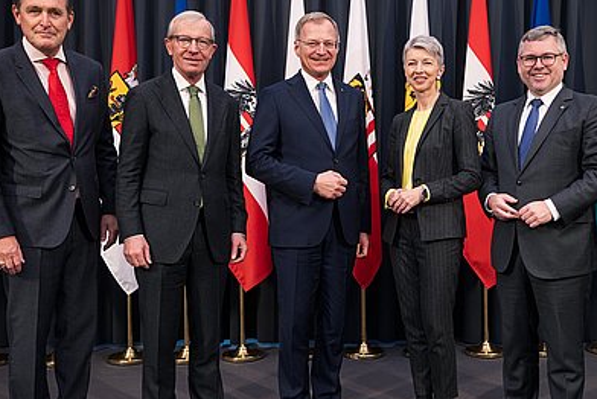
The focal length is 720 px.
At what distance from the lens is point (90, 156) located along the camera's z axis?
279cm

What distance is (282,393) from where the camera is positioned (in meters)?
2.97

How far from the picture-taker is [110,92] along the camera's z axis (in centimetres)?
453

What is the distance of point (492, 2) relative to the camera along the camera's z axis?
466 cm

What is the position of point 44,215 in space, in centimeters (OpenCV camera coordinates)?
(-88, 6, 266)

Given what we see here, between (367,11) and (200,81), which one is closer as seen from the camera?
(200,81)

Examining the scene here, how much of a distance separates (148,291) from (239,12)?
2.33 meters

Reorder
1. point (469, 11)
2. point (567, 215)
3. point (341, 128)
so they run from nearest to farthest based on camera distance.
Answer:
1. point (567, 215)
2. point (341, 128)
3. point (469, 11)

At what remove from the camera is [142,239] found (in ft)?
8.78

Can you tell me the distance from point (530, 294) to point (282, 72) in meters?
2.64

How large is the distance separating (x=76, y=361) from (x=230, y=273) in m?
1.82

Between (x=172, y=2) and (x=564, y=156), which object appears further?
(x=172, y=2)

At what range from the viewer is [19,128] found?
104 inches

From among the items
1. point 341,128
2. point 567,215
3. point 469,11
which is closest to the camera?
point 567,215

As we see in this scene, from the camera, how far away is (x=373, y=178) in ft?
14.0

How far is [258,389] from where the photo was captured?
3.79 m

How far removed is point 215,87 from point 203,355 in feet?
3.44

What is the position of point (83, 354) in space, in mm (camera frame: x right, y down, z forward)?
(-821, 598, 2864)

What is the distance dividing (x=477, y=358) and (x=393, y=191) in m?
1.89

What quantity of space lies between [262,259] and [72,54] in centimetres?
194

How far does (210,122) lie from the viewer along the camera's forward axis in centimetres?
280

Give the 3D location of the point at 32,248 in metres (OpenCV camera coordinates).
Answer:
(-0.93, 0.18, 2.67)

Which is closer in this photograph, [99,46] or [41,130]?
[41,130]
